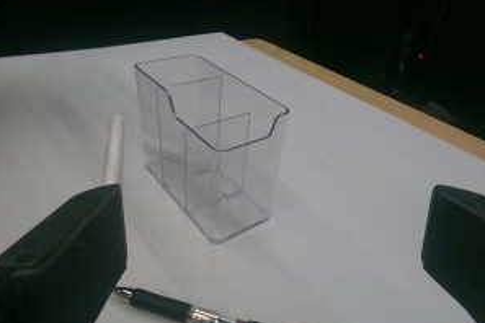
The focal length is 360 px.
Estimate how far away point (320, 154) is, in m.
0.392
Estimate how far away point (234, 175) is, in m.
0.241
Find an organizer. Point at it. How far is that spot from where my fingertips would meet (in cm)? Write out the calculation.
Where the fingertips would meet: pixel (263, 204), depth: about 11.2 cm
Organizer: pixel (213, 186), depth: about 23.9 cm
Ahead = object depth - fingertip depth = 23.9 - 11.2 = 12.7 cm
Right of the fingertips: about -2.3 cm
Down from the fingertips: about -0.3 cm
Straight-line distance = sqrt(ahead^2 + right^2 + down^2) = sqrt(12.7^2 + (-2.3)^2 + (-0.3)^2) = 12.9 cm
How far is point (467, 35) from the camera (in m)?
1.707
